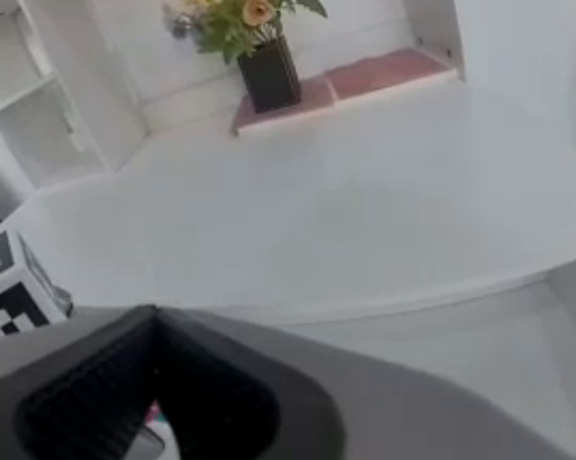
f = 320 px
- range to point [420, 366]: 13.4 inches
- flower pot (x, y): [266, 71]
